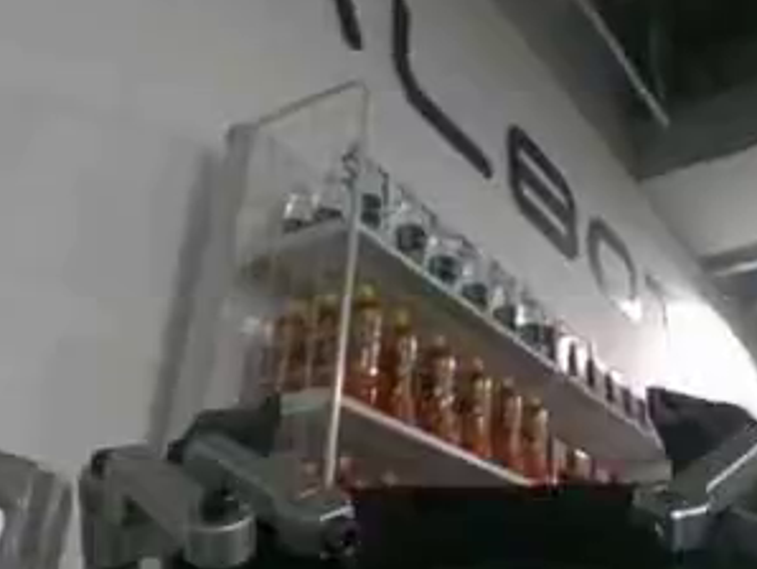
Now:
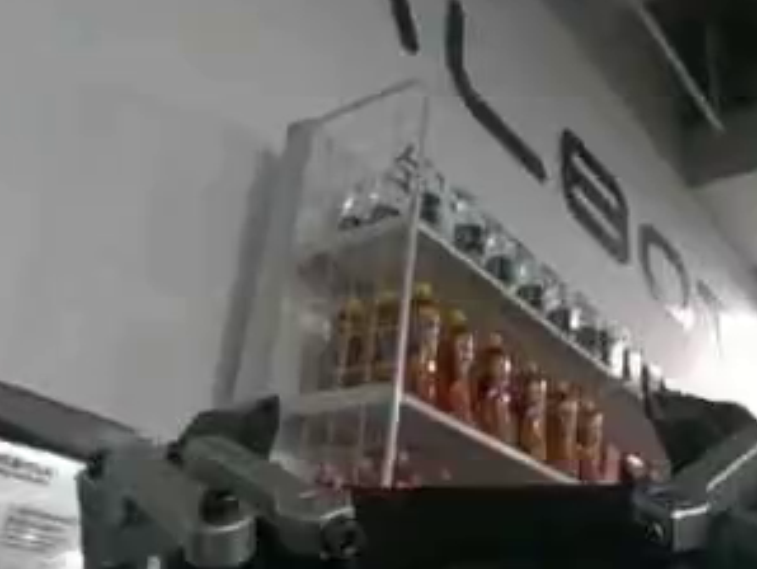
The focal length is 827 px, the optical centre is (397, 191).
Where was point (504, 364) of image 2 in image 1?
[448, 364]
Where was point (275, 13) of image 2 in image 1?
[213, 14]
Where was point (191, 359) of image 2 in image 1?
[126, 369]
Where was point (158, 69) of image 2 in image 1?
[90, 74]
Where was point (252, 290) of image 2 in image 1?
[190, 297]
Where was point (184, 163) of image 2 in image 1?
[117, 170]
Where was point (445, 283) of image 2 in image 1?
[388, 284]
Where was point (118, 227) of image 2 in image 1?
[47, 237]
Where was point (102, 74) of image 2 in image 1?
[30, 80]
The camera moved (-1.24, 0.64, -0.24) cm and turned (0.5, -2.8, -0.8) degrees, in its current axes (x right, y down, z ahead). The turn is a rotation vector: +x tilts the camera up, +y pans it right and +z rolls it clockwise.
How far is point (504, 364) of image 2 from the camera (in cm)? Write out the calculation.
In image 1: (448, 364)
Lens distortion: small
With the camera's turn undone = (448, 364) rotated by (-0.5, 2.8, 0.8) degrees = (486, 373)
Disparity in x = 486 − 504 = -18 px
Pixels from centre = 486 − 397 = 89 px
Depth = (focal length × move right − pixels from centre × move ahead) ÷ disparity = (827 × (-1.24) − 89 × (-0.24)) ÷ (-18) = (-1025.48 − (-21.36)) ÷ (-18) = -1004.12 ÷ (-18) = 55.8 cm
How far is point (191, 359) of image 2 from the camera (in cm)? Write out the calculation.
In image 1: (126, 369)
Lens distortion: small
With the camera's turn undone = (126, 369) rotated by (-0.5, 2.8, 0.8) degrees = (167, 370)
Disparity in x = 167 − 191 = -24 px
Pixels from centre = 167 − 397 = -230 px
Depth = (focal length × move right − pixels from centre × move ahead) ÷ disparity = (827 × (-1.24) − (-230) × (-0.24)) ÷ (-24) = (-1025.48 − 55.2) ÷ (-24) = -1080.68 ÷ (-24) = 45.0 cm
